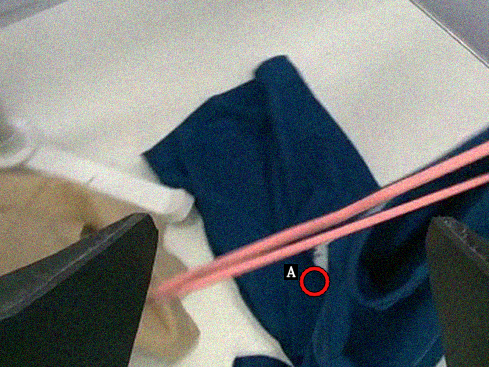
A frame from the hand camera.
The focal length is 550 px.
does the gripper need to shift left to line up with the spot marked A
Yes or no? No
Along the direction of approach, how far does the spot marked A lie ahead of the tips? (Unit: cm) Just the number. 16
